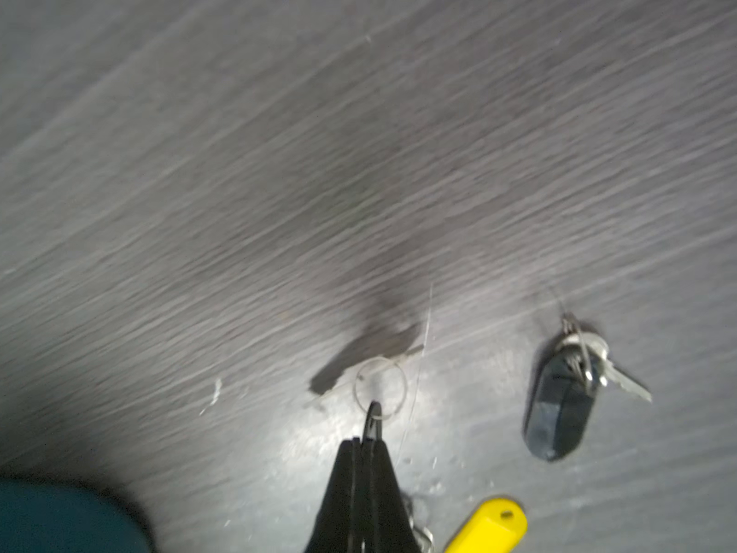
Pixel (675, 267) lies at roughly 10.2 centimeters from the camera.
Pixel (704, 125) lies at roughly 9.1 centimeters from the camera.
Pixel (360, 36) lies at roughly 9.3 centimeters from the camera.
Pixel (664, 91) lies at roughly 8.9 centimeters from the camera.
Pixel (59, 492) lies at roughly 14.5 centimeters from the camera.
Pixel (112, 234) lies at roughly 11.8 centimeters from the camera.
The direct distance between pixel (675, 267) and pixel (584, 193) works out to 4.0 centimeters.
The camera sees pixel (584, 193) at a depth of 9.9 centimeters.
